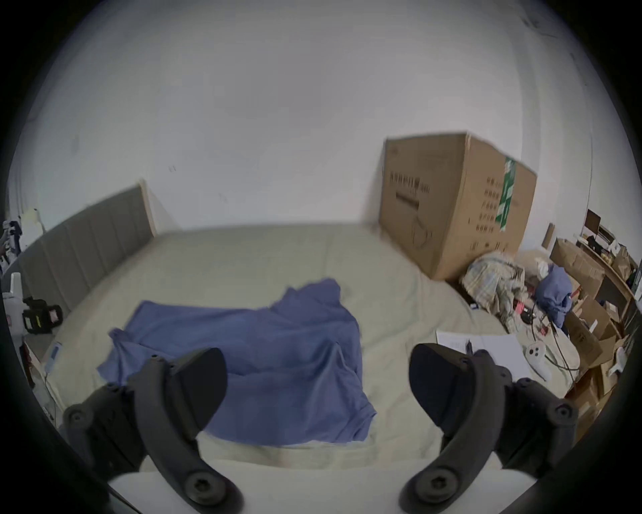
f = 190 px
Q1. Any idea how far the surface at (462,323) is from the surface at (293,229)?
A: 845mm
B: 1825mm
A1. A

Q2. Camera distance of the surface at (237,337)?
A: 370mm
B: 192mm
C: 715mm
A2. A

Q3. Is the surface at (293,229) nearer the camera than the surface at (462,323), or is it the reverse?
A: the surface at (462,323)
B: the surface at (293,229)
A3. A

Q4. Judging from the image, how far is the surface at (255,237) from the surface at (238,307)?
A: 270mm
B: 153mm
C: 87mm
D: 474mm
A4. D

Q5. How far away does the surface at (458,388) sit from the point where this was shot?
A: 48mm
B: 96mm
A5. A

